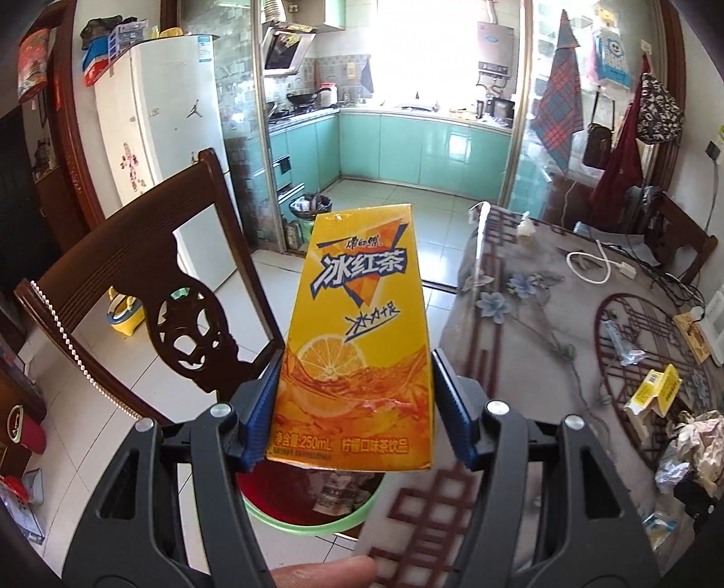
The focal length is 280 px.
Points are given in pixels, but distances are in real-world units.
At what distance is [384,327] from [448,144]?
2.580 meters

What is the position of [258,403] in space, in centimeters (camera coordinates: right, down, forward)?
(-3.3, 3.9, 8.0)

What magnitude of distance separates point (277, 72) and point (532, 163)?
2280 mm

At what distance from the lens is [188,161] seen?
1.067 metres

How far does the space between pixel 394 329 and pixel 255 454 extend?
6.5 cm

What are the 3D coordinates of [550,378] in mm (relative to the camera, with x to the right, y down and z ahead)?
(248, 124, 288)

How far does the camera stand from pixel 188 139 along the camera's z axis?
3.329 feet

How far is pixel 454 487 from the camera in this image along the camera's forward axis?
0.206m

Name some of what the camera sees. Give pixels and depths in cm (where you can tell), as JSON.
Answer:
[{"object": "dark wooden chair", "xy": [150, 267], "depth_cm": 34.0}, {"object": "yellow iced-tea carton", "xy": [358, 326], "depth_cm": 10.4}, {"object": "white cable", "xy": [626, 268]}, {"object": "clear wrapper", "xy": [622, 344]}, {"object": "torn yellow box", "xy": [656, 394]}]

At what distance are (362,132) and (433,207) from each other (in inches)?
39.89

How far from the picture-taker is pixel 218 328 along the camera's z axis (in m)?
0.488

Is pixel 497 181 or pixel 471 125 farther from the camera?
pixel 497 181

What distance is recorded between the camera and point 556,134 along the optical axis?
742mm

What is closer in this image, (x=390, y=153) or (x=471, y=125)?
(x=471, y=125)

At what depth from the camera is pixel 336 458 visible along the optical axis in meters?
0.076

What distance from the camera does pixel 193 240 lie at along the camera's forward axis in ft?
4.172

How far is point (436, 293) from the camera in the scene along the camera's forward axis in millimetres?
1496

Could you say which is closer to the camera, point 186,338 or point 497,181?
point 186,338
